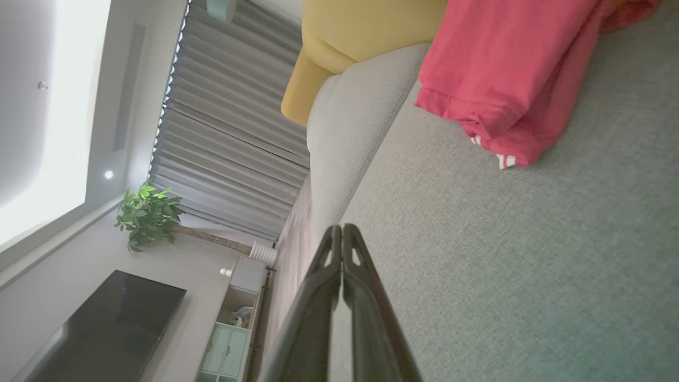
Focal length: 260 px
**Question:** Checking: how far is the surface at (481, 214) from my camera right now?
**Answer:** 0.6 ft

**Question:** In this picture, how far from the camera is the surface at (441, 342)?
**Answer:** 0.5 ft

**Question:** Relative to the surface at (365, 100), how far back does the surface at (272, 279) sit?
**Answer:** 8.4 ft

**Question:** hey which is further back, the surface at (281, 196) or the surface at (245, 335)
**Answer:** the surface at (281, 196)

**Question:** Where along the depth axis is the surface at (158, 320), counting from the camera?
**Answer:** 7.7 ft

